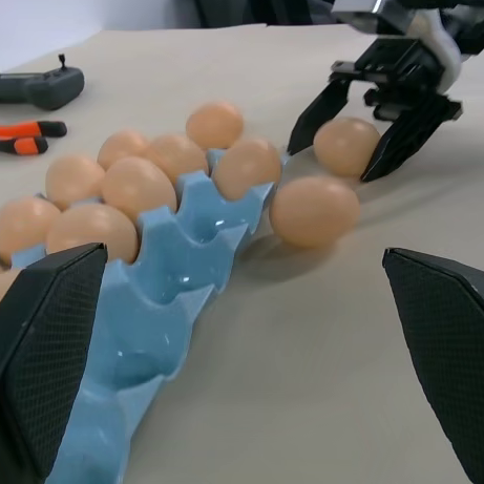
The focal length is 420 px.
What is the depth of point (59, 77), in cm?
51.7
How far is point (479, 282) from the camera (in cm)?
7.2
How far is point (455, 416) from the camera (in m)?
0.073
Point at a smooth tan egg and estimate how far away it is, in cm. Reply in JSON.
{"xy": [314, 210], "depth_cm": 23.3}
